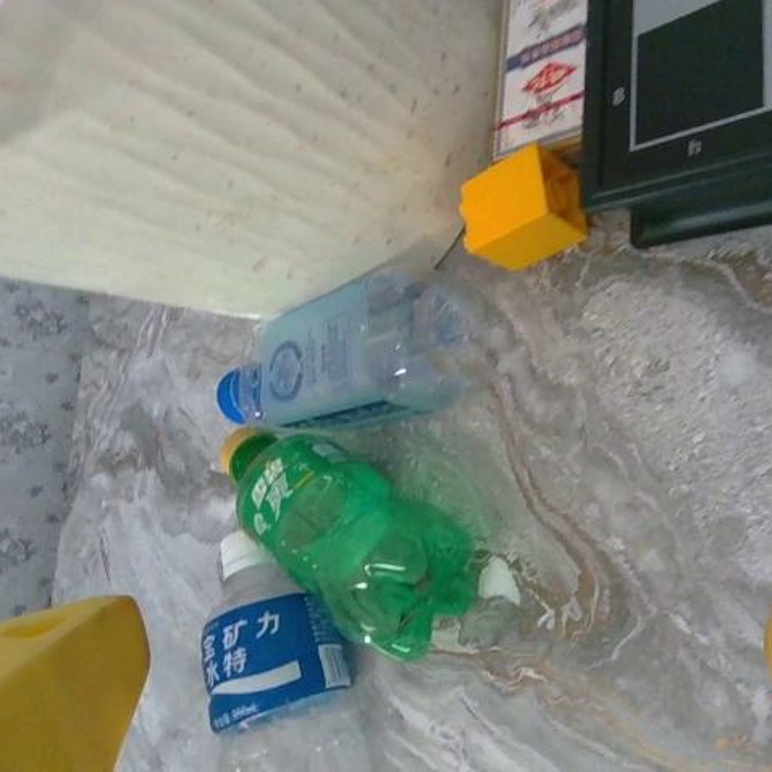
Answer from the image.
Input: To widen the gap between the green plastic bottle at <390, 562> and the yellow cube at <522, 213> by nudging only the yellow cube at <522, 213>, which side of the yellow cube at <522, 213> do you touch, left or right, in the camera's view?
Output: left
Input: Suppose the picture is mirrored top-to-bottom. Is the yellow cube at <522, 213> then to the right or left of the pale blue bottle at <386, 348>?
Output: right
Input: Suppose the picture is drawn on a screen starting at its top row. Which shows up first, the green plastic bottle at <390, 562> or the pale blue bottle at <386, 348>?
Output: the pale blue bottle
